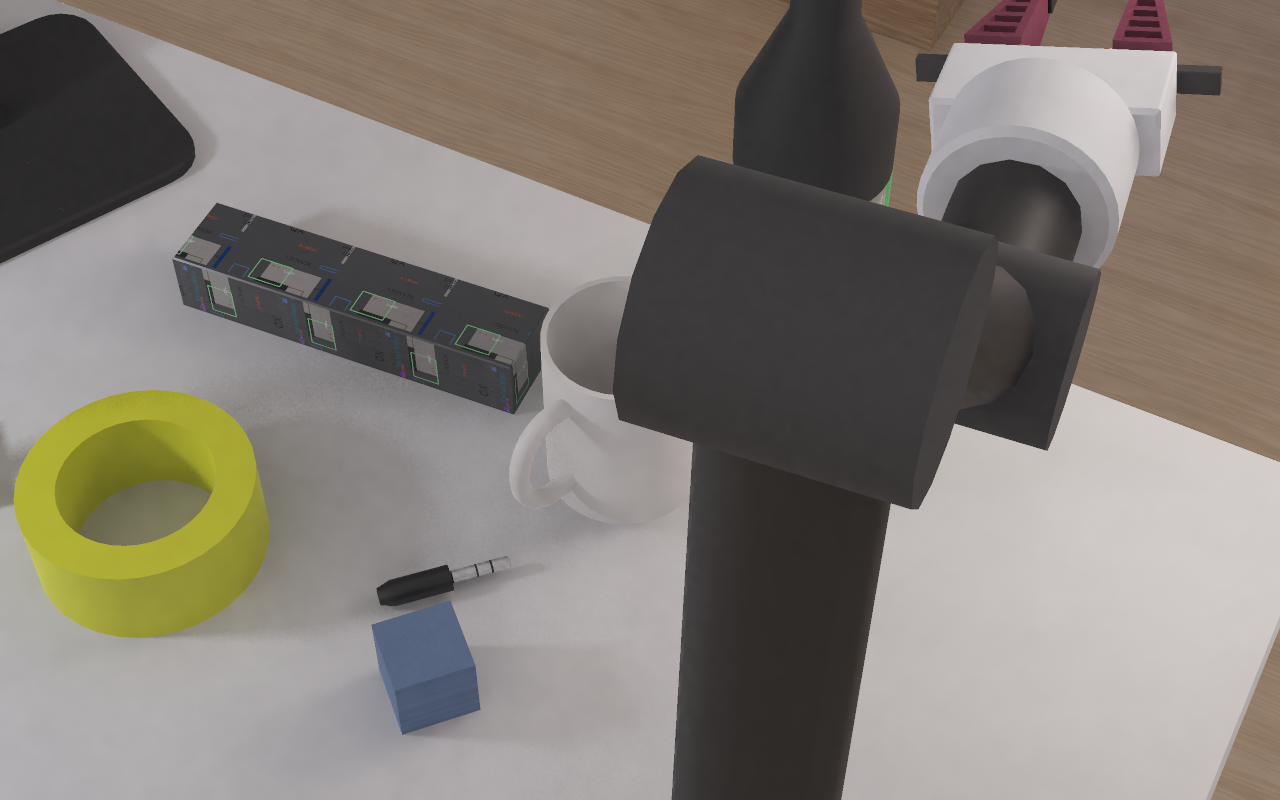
[INFO] the mug near (588, 426) range from camera: 98.4 centimetres
[INFO] estimated depth of pixel (504, 643): 99.2 centimetres
[INFO] real distance the mug near (588, 426) to pixel (666, 263): 54.5 centimetres
[INFO] the box near (363, 306) depth (from camera): 108.2 centimetres
[INFO] pixel (9, 73) depth from viewpoint: 124.0 centimetres
[INFO] depth separation pixel (666, 263) to the cube near (426, 667): 49.7 centimetres
[INFO] pixel (1248, 418) depth (from camera): 219.8 centimetres
